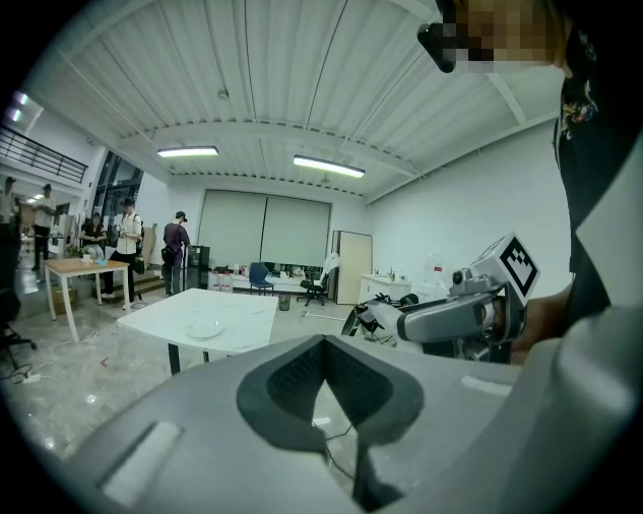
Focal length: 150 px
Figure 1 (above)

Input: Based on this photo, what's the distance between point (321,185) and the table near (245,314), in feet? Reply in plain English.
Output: Somewhere around 12 feet.
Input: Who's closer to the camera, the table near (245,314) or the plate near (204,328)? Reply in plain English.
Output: the plate
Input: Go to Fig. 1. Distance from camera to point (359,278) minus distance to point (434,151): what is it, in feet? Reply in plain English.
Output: That's about 6 feet.
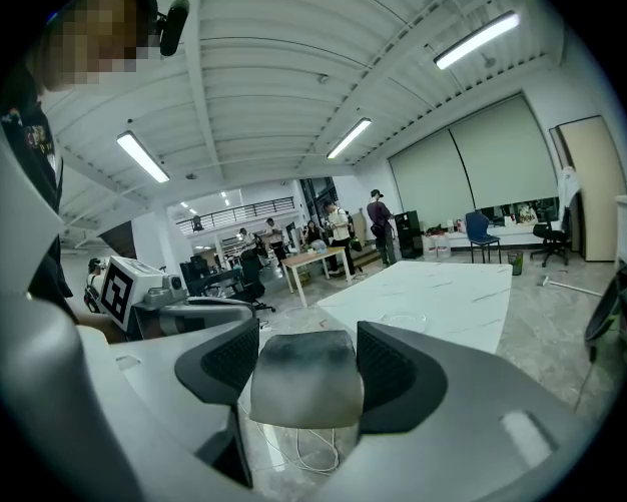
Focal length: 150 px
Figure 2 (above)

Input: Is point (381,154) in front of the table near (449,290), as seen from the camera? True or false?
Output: False.
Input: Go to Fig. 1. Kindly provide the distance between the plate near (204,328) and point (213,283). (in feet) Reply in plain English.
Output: 10 feet or so.
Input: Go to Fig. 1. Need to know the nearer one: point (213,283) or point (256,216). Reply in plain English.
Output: point (213,283)
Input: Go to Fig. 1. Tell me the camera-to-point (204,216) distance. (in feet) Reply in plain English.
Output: It's about 11 feet away.
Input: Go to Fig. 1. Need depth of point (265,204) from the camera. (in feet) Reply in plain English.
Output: The camera is 13 feet from point (265,204).
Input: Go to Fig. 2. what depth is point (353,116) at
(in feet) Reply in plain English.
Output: 7 feet.
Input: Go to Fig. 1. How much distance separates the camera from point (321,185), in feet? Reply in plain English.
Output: Close to 13 feet.
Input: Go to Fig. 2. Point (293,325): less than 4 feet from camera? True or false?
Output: False.
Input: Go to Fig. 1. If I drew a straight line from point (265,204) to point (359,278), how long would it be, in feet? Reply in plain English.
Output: ~10 feet
